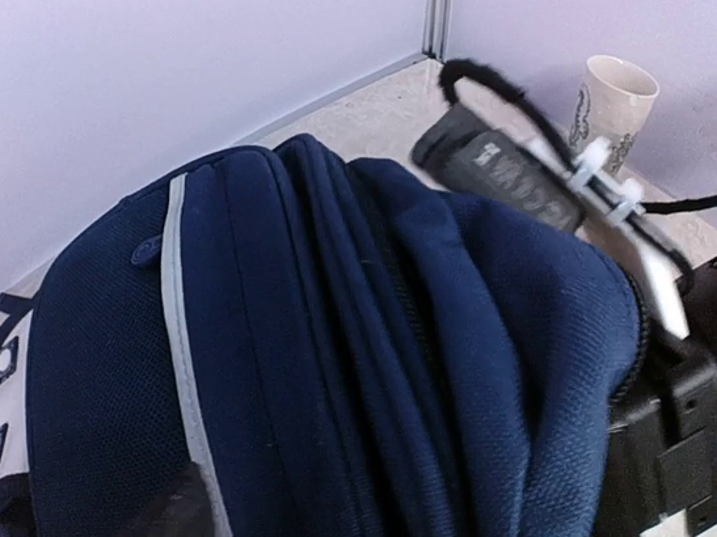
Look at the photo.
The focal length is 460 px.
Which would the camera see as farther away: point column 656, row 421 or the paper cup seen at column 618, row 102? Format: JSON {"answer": "paper cup seen at column 618, row 102"}
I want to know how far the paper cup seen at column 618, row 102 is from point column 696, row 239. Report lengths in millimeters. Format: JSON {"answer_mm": 204}
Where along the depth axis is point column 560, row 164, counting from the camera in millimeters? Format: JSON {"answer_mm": 112}
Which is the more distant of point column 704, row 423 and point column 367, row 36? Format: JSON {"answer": "point column 367, row 36"}
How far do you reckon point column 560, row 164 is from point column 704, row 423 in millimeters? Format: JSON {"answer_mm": 81}
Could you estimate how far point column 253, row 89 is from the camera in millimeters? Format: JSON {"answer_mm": 566}
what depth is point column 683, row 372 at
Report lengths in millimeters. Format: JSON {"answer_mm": 96}
